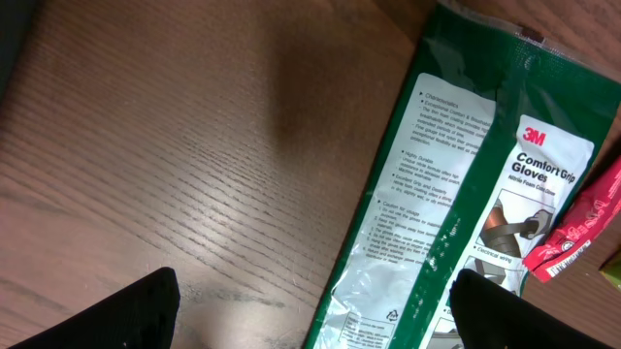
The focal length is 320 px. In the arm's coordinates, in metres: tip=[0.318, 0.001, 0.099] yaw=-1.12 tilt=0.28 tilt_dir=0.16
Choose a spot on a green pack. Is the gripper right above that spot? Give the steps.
Green pack: pixel (506, 110)
Going straight down, the gripper lands at: (297, 195)
Error right in the picture ≈ 0.124 m
Error up in the picture ≈ 0.054 m
Picture right, in the arm's axes = (cos(yaw), sin(yaw)) = (cos(-1.12), sin(-1.12)) = (0.436, -0.900)
Picture up, in the arm's axes = (-sin(yaw), cos(yaw)) = (0.900, 0.436)
Move = error right × picture right + error up × picture up = 0.124 × (0.436, -0.900) + 0.054 × (0.900, 0.436) = (0.103, -0.088) m
New position = tip + move = (0.318, 0.001) + (0.103, -0.088) = (0.421, -0.087) m
Length of the move = √(0.103² + (-0.088)²) = 0.135 m
Lined up (within 0.02 m)? 0.135 ≥ 0.02, so no
